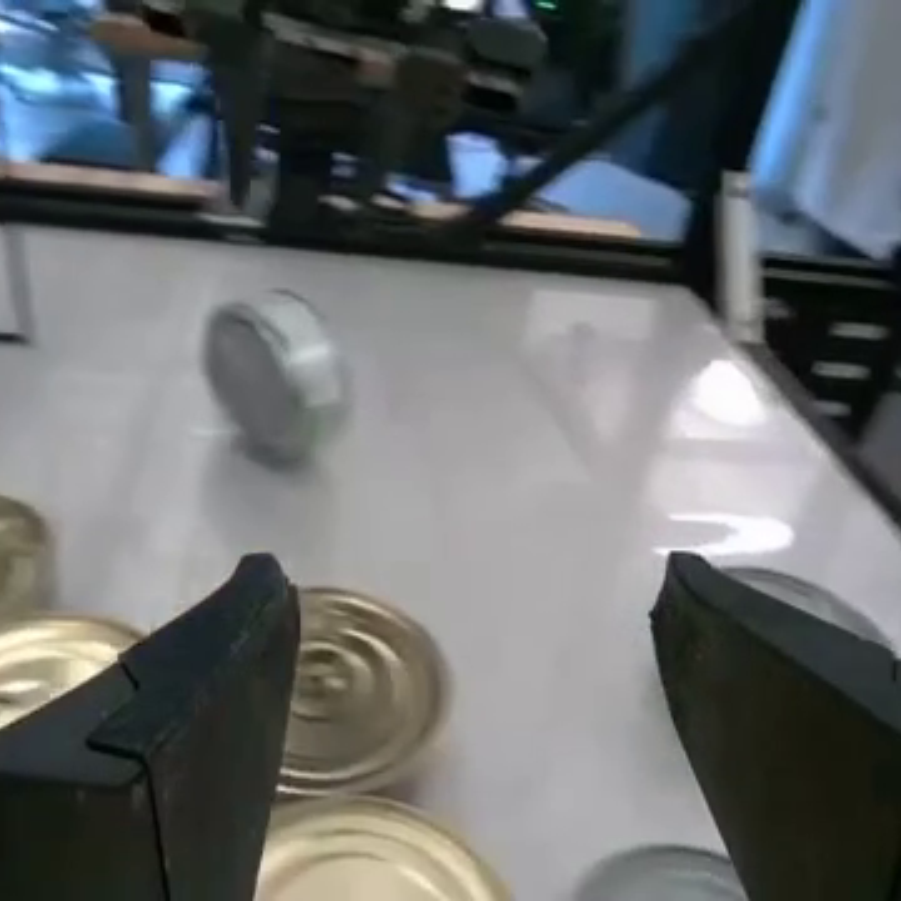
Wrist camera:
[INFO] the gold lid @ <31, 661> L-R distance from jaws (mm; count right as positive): -128
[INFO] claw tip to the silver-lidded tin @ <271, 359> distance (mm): 298
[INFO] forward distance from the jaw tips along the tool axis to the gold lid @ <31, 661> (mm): 123
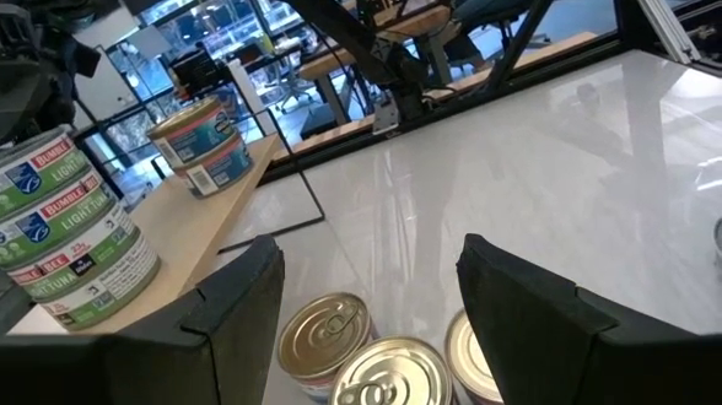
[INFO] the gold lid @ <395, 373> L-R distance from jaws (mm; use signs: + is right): 32
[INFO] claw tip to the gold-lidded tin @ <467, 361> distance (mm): 190
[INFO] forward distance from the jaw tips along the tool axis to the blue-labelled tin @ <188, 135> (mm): 294
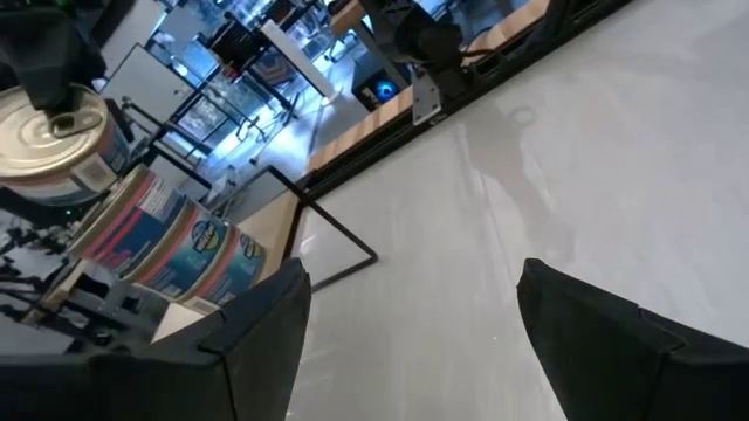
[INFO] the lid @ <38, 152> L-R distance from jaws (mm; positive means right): -243
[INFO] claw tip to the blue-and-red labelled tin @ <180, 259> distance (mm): 248
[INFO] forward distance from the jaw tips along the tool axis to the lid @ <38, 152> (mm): 158
